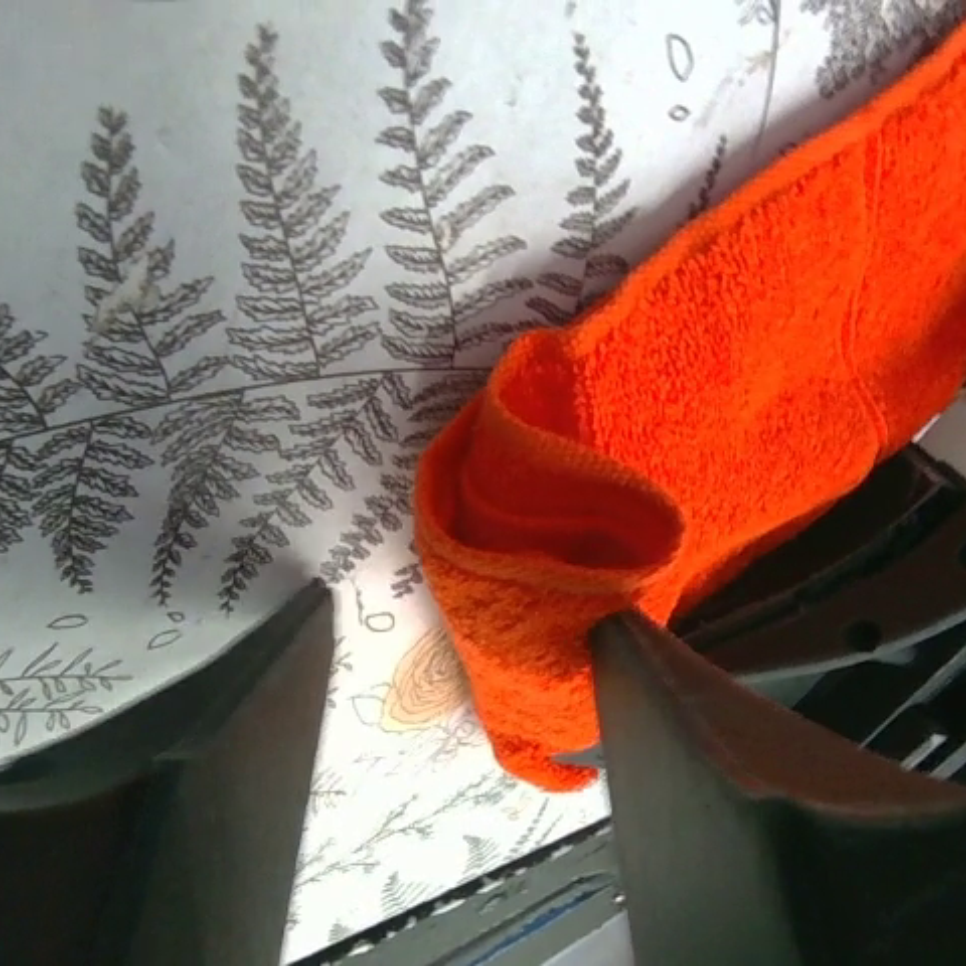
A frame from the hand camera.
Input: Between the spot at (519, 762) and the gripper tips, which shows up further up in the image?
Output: The gripper tips
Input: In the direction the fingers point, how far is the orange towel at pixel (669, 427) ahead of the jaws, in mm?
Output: 34 millimetres
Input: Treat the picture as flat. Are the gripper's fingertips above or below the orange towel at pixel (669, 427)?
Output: Below
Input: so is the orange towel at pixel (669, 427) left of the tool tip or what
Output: No
